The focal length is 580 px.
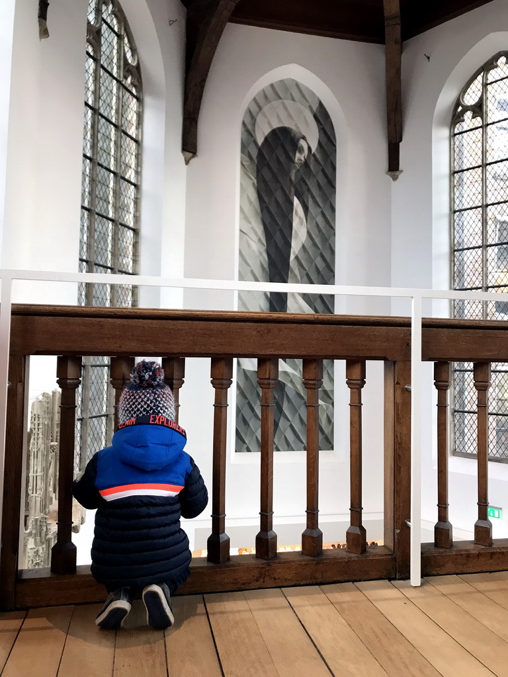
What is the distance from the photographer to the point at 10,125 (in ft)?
10.7

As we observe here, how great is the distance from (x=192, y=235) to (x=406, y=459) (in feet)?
13.1

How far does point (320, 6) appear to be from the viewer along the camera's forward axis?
566cm

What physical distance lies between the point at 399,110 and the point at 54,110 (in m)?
3.43

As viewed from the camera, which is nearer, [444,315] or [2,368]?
[2,368]

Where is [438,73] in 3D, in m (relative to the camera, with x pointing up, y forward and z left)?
(2.58, 5.64, -1.79)

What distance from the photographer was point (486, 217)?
5.66 metres

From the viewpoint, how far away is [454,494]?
17.7 feet

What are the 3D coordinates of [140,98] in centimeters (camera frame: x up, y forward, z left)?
(217, 524, 102)

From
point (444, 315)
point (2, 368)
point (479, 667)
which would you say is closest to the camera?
point (479, 667)

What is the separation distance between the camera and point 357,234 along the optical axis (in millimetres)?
5867

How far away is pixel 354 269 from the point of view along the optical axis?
5.81 meters

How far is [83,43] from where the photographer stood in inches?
161

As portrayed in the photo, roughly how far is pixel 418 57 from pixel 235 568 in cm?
566

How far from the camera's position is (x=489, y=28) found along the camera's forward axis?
207 inches

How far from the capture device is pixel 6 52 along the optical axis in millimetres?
3227

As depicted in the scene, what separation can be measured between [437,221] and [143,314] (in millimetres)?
4811

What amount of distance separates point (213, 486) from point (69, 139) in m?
3.14

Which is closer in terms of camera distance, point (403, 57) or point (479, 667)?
point (479, 667)

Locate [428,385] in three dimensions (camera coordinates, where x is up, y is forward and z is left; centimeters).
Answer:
(-45, 566, -170)

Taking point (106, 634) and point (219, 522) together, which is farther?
point (219, 522)

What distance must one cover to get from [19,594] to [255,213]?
15.4 feet

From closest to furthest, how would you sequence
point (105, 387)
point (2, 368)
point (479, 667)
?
point (479, 667)
point (2, 368)
point (105, 387)
